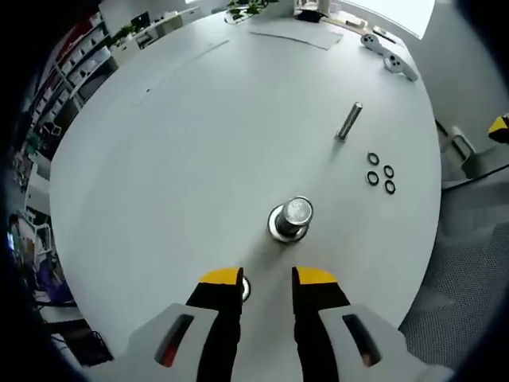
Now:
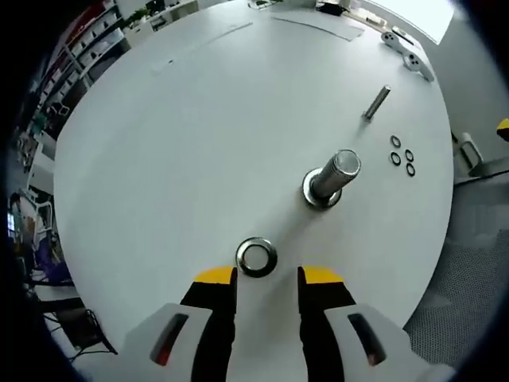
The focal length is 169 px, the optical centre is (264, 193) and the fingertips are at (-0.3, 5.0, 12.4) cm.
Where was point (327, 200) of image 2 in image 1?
[295, 235]
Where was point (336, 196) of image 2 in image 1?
[302, 231]
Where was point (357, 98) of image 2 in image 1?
[333, 110]
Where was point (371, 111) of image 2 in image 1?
[345, 130]
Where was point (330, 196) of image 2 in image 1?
[296, 232]
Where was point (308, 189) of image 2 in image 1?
[274, 226]
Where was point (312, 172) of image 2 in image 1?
[278, 208]
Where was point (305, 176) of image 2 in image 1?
[272, 211]
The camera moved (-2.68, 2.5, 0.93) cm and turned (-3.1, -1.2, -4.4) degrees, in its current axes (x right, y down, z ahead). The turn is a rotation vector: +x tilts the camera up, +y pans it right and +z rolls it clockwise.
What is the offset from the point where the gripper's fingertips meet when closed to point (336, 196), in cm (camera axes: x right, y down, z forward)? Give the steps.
In image 1: (302, 231)
Lens distortion: too large to triangulate
Depth ≈ 14.3 cm
Right of the camera ≈ 6.4 cm
Down from the camera ≈ 0.3 cm
Offset = (right, down, depth) - fingertips = (6.4, 0.3, 14.3) - (-0.3, 5.0, 12.4) = (6.7, -4.7, 1.9) cm
Between the fingers? no
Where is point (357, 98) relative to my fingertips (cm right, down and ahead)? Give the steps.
In image 1: (333, 110)
Lens distortion: too large to triangulate
Depth ≈ 18.6 cm
Right of the camera ≈ 13.2 cm
Down from the camera ≈ -13.6 cm
Offset = (right, down, depth) - fingertips = (13.2, -13.6, 18.6) - (-0.3, 5.0, 12.4) = (13.5, -18.6, 6.2) cm
Between the fingers? no
